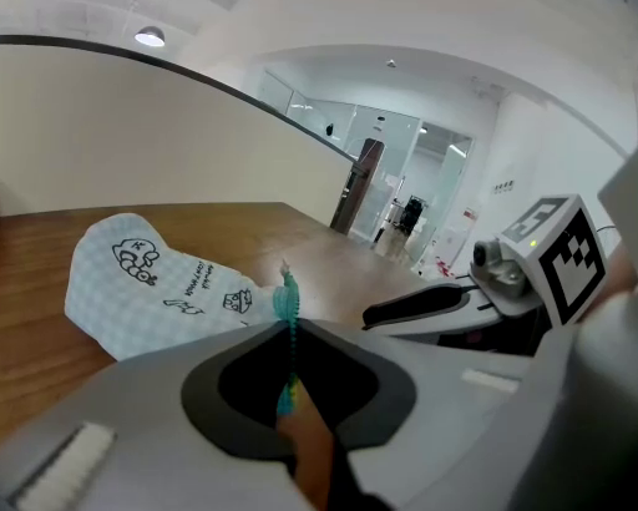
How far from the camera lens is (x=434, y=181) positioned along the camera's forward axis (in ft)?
11.253

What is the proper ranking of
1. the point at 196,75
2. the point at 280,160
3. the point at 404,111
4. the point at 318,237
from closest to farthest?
1. the point at 196,75
2. the point at 318,237
3. the point at 280,160
4. the point at 404,111

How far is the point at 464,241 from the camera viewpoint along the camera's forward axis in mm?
2089

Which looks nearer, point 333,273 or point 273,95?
point 333,273

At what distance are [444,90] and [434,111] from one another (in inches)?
17.25

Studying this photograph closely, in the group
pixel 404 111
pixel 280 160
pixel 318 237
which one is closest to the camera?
pixel 318 237

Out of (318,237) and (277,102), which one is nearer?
(318,237)

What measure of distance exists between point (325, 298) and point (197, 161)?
1.201ft

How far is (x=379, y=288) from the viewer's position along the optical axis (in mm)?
338

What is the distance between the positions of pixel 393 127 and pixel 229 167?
369.8 centimetres

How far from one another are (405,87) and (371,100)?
66.7 centimetres

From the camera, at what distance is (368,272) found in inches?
14.97

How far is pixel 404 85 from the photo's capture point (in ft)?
8.049

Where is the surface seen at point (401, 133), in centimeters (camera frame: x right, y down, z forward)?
(158.6, -216.6, 291.9)

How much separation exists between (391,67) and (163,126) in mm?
4133

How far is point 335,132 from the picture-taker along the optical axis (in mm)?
3388

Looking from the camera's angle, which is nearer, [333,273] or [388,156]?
[333,273]

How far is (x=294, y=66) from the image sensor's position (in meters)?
2.622

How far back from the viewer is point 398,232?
13.543 feet

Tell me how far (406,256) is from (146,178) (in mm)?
3887

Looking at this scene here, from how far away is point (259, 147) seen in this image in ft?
1.400

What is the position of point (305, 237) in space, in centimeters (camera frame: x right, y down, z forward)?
(-2.9, -4.1, 42.2)

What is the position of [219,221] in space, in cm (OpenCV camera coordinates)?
(-19.3, -6.5, 33.0)
